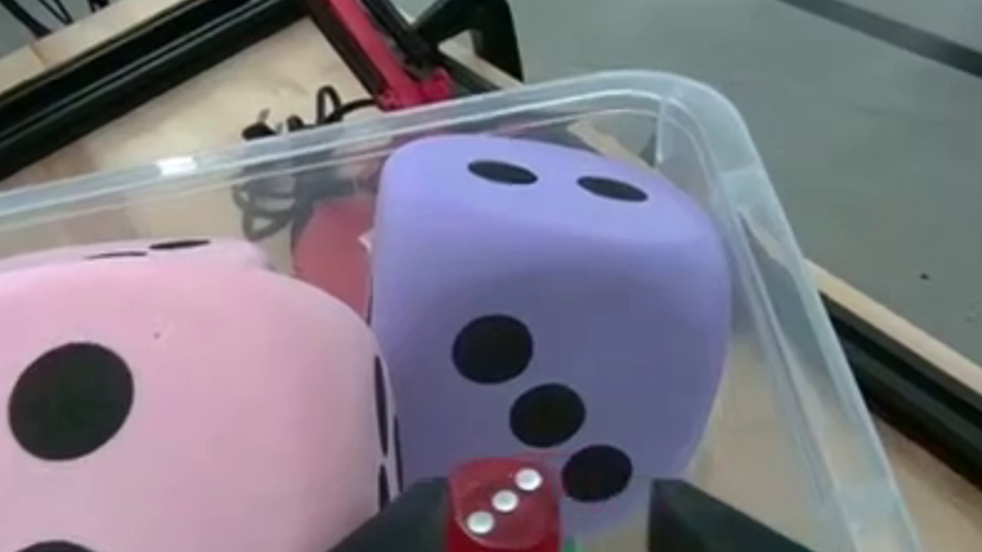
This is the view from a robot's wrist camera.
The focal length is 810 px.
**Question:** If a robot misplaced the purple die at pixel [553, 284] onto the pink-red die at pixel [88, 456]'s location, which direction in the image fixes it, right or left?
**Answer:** right

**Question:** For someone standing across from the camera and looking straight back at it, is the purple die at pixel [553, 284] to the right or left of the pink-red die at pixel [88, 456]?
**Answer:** left

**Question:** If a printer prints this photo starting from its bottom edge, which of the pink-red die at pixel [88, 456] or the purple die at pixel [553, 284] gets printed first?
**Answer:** the pink-red die

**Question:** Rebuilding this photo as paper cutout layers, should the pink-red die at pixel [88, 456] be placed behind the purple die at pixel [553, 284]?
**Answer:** no

